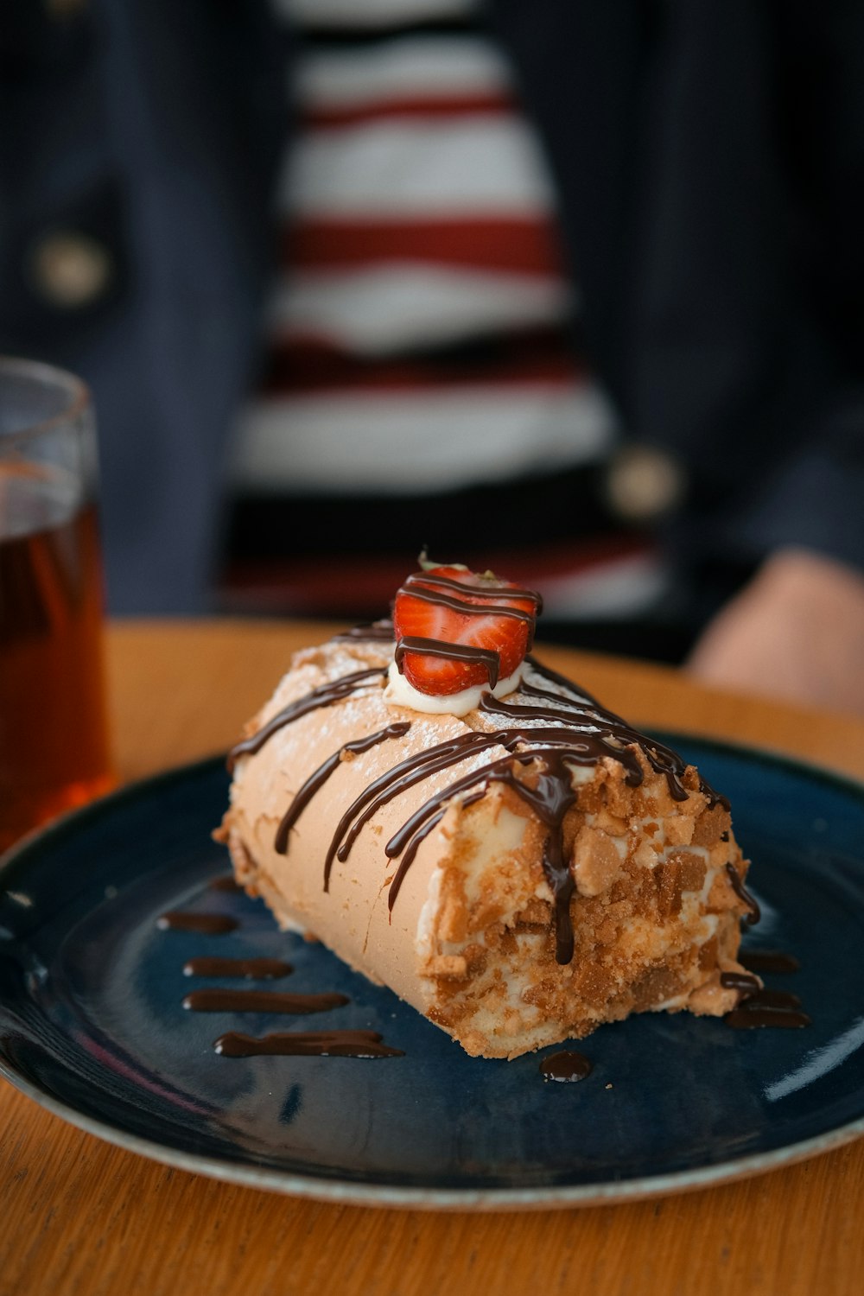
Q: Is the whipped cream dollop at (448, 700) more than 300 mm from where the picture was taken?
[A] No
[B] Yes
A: B
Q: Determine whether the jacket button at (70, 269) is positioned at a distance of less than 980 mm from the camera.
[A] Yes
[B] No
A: A
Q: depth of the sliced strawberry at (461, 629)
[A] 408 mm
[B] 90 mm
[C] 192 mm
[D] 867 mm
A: A
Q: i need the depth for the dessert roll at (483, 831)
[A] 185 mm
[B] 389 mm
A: B
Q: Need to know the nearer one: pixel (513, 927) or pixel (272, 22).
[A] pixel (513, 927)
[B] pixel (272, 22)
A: A
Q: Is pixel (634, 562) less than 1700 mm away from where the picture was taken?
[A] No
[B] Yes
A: B
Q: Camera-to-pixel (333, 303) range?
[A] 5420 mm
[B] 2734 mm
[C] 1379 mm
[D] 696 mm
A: D
